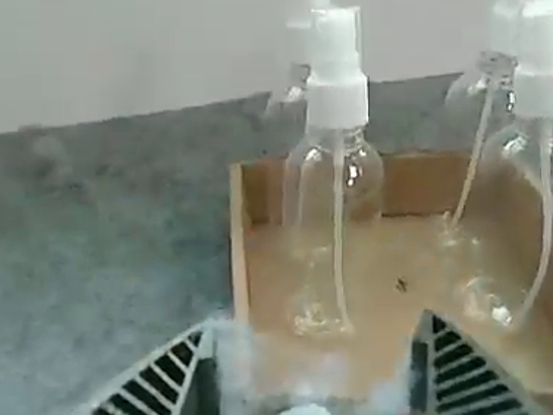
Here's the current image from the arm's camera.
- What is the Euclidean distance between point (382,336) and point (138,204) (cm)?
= 16.6
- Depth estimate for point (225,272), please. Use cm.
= 34.3
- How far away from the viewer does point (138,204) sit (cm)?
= 38.9
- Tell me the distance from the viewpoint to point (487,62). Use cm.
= 29.8
